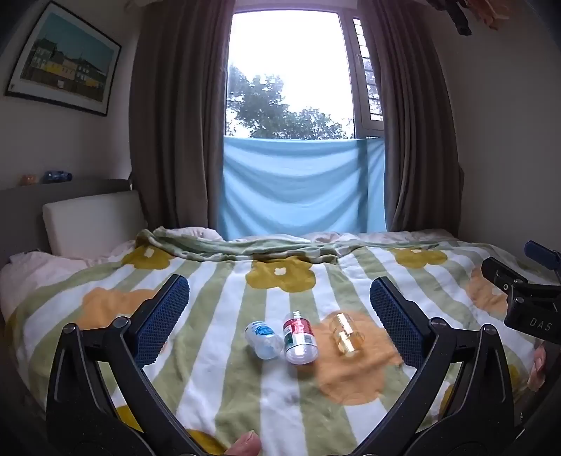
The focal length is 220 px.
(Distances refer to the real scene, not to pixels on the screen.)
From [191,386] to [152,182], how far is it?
1104 mm

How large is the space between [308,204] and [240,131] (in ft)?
2.042

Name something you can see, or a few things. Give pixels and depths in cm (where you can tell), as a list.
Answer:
- red-labelled cup [299, 337]: 36.7 cm
- white headboard cushion [93, 224]
- blue cloth [301, 185]: 129.8 cm
- blue-labelled cup [263, 339]: 36.6 cm
- amber cup [346, 334]: 39.8 cm
- flowered blanket [224, 378]: 31.0 cm

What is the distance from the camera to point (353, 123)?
1.287 m

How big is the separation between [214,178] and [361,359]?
3.554 feet

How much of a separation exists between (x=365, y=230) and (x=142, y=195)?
1409mm

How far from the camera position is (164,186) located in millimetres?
1109

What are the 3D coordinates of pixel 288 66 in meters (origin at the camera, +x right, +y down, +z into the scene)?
(0.041, -1.002, 1.205)

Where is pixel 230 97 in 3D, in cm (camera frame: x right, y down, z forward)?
(-33.2, -76.6, 122.7)

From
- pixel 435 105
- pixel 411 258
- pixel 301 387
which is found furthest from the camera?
pixel 435 105

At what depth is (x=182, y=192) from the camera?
105.9 cm

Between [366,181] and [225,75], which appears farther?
[366,181]

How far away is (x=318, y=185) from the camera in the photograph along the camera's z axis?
130.1cm

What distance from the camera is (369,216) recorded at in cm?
135.3

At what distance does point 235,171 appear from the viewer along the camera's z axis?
1270mm

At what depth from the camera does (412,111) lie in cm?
102.1

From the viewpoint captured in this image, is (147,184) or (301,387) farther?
(147,184)

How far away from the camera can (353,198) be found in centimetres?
132.7
